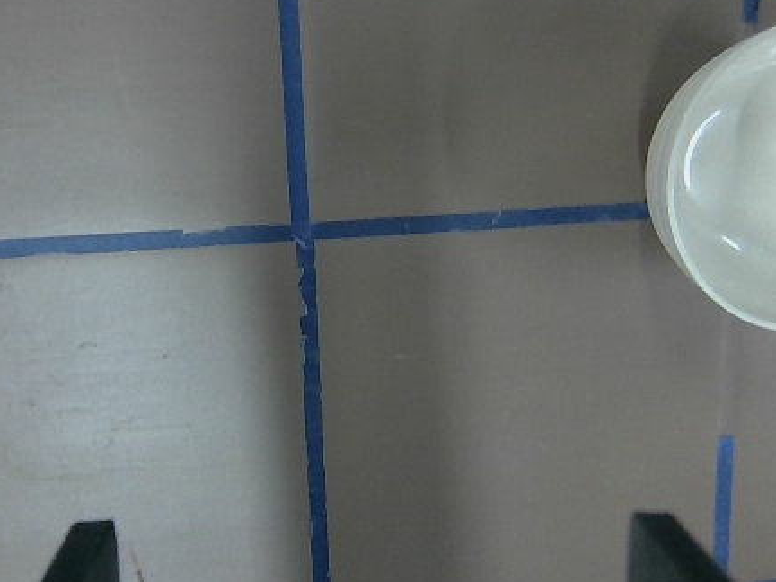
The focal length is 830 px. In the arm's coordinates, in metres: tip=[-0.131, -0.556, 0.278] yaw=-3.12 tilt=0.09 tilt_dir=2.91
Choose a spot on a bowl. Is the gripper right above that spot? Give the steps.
Bowl: pixel (758, 167)
Spot straight below the gripper: (285, 270)
Error right in the picture ≈ 0.259 m
Error up in the picture ≈ 0.049 m
Picture right, in the arm's axes = (cos(yaw), sin(yaw)) = (cos(-3.12), sin(-3.12)) = (-1.000, -0.022)
Picture up, in the arm's axes = (-sin(yaw), cos(yaw)) = (0.022, -1.000)
Move = error right · picture right + error up · picture up = 0.259 · (-1.000, -0.022) + 0.049 · (0.022, -1.000) = (-0.258, -0.055) m
Goal = tip + move = (-0.131, -0.556) + (-0.258, -0.055) = (-0.389, -0.611) m
Length of the move = √((-0.258)² + (-0.055)²) = 0.264 m
Lined up (within 0.02 m)? 0.264 ≥ 0.02, so no
